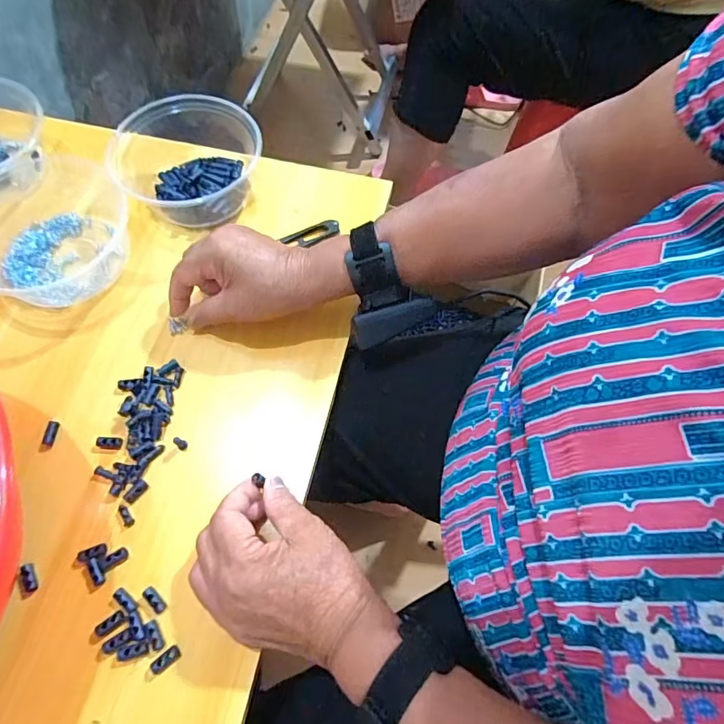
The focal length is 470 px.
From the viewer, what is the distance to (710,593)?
161 millimetres

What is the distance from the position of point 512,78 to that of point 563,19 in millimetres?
102

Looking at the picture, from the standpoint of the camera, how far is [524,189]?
1.047 ft

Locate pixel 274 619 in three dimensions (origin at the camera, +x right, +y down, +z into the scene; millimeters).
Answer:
(-53, 154, 284)

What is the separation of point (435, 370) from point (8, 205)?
0.451 metres

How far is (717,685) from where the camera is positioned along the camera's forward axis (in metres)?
0.152

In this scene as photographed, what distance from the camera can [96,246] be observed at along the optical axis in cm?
45.0

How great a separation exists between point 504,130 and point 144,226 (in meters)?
1.082

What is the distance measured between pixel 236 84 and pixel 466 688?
1.503 metres

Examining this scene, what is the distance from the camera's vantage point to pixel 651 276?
0.666ft

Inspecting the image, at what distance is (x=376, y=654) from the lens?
266mm

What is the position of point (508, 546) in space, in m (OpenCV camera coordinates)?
(0.081, 0.102, 0.261)

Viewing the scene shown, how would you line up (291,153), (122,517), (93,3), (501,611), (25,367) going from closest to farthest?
(501,611) → (122,517) → (25,367) → (93,3) → (291,153)

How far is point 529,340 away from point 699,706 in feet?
0.507

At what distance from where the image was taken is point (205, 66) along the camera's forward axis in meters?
1.226

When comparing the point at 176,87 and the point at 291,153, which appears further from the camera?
the point at 291,153

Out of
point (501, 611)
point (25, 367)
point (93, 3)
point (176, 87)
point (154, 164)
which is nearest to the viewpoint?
point (501, 611)

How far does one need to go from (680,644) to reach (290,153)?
4.108ft

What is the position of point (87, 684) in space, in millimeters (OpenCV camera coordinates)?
(-180, 212, 311)

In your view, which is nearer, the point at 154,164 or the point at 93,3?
the point at 154,164

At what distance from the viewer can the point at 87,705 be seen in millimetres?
307

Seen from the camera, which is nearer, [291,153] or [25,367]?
[25,367]

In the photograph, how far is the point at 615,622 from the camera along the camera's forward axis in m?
0.181
